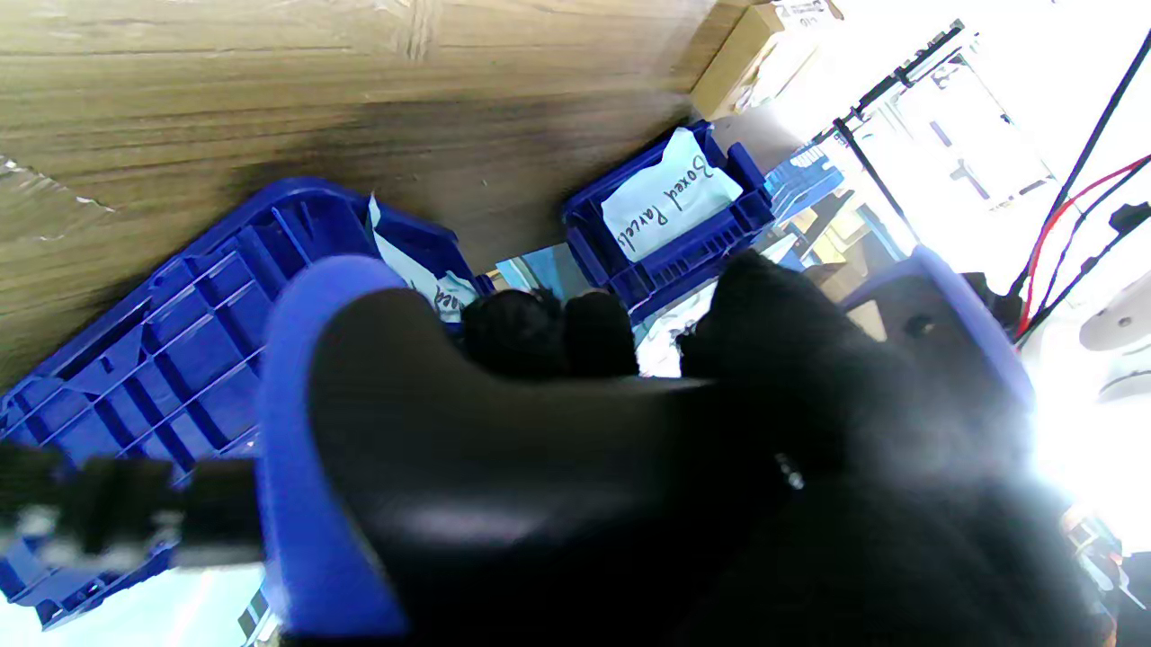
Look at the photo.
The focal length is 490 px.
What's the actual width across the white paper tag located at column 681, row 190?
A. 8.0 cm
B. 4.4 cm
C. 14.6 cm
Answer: A
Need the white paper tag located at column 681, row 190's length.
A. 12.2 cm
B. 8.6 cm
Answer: A
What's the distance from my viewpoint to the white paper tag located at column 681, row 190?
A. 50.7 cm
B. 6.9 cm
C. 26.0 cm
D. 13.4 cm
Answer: A
